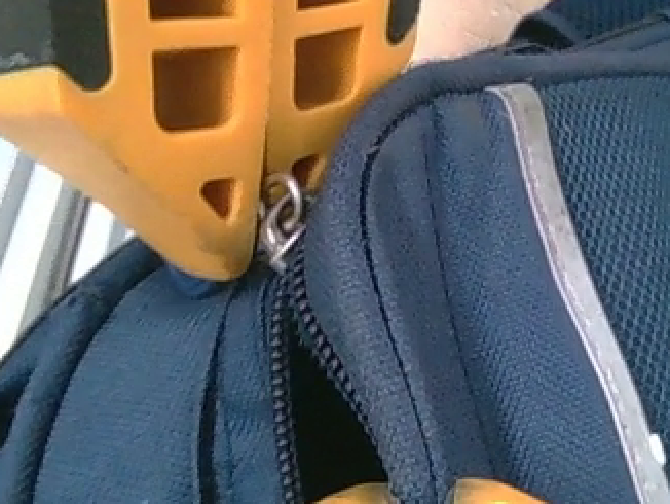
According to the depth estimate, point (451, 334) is 102 mm from the camera.
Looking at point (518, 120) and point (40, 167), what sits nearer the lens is point (518, 120).
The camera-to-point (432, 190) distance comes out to 109 mm.
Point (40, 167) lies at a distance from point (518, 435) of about 229 mm.
